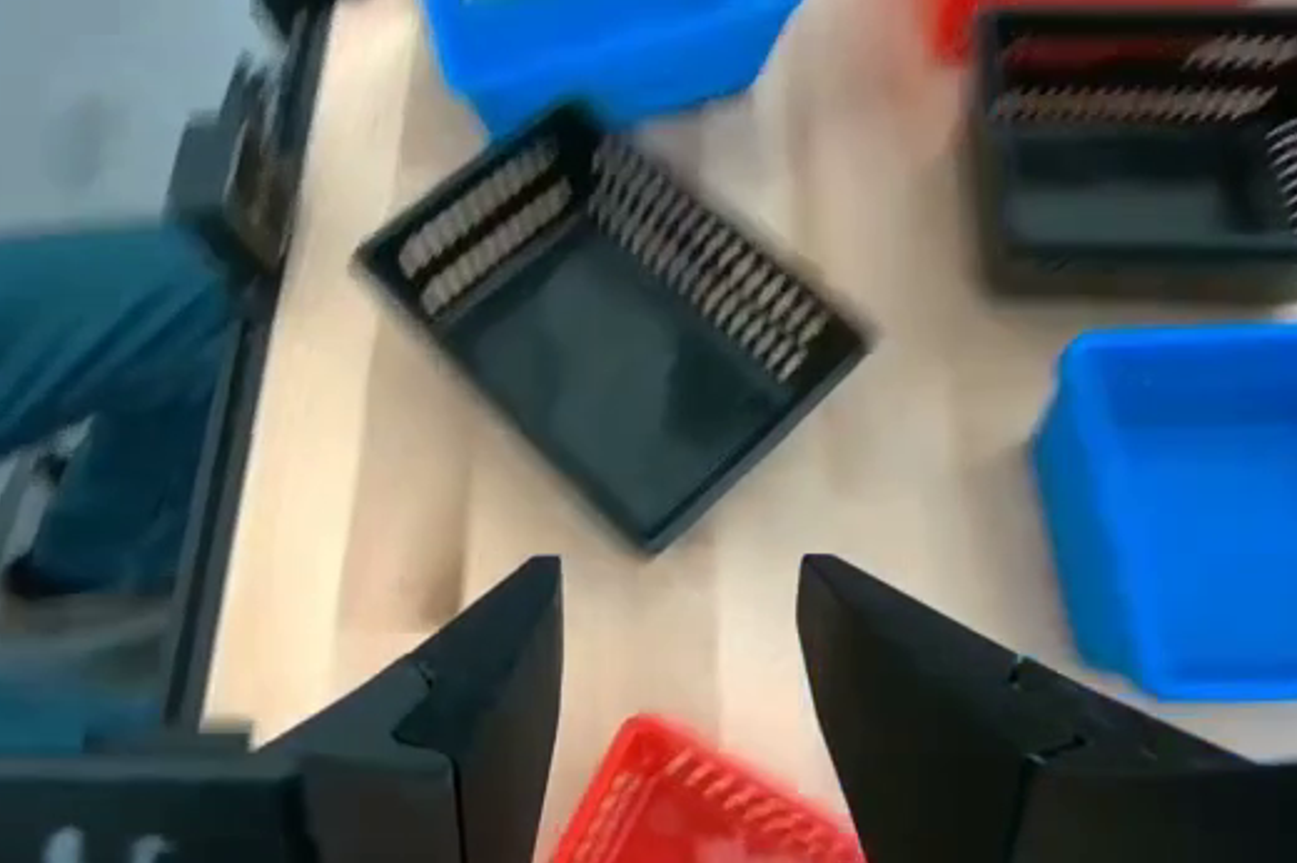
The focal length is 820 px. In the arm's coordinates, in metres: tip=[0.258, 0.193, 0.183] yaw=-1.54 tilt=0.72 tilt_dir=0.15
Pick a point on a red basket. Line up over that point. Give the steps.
Red basket: pixel (689, 826)
Spot straight below the gripper: (694, 691)
Gap right in the image ≈ -0.003 m
Gap up in the image ≈ -0.043 m
Image right, in the arm's axes = (cos(yaw), sin(yaw)) = (cos(-1.54), sin(-1.54)) = (0.031, -1.000)
Image up, in the arm's axes = (-sin(yaw), cos(yaw)) = (1.000, 0.031)
Move = gap right · image right + gap up · image up = -0.003 · (0.031, -1.000) + (-0.043) · (1.000, 0.031) = (-0.043, 0.002) m
Goal = tip + move = (0.258, 0.193) + (-0.043, 0.002) = (0.215, 0.195) m
Distance to move = √((-0.043)² + 0.002²) = 0.043 m
Lined up before moving (within 0.02 m)? 0.043 ≥ 0.02, so no
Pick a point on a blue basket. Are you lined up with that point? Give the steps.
Blue basket: pixel (1210, 447)
Spot straight below the gripper: (694, 691)
Gap right in the image ≈ 0.196 m
Gap up in the image ≈ 0.086 m
Image right, in the arm's axes = (cos(yaw), sin(yaw)) = (cos(-1.54), sin(-1.54)) = (0.031, -1.000)
Image up, in the arm's axes = (-sin(yaw), cos(yaw)) = (1.000, 0.031)
Move = gap right · image right + gap up · image up = 0.196 · (0.031, -1.000) + 0.086 · (1.000, 0.031) = (0.092, -0.193) m
Goal = tip + move = (0.258, 0.193) + (0.092, -0.193) = (0.350, 0.000) m
Distance to move = √(0.092² + (-0.193)²) = 0.214 m
Lined up (within 0.02 m)? 0.214 ≥ 0.02, so no
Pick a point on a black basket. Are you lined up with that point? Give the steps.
Black basket: pixel (652, 345)
Spot straight below the gripper: (694, 691)
Gap right in the image ≈ -0.013 m
Gap up in the image ≈ 0.134 m
Image right, in the arm's axes = (cos(yaw), sin(yaw)) = (cos(-1.54), sin(-1.54)) = (0.031, -1.000)
Image up, in the arm's axes = (-sin(yaw), cos(yaw)) = (1.000, 0.031)
Move = gap right · image right + gap up · image up = -0.013 · (0.031, -1.000) + 0.134 · (1.000, 0.031) = (0.134, 0.017) m
Goal = tip + move = (0.258, 0.193) + (0.134, 0.017) = (0.392, 0.210) m
Distance to move = √(0.134² + 0.017²) = 0.135 m
Lined up (within 0.02 m)? 0.135 ≥ 0.02, so no
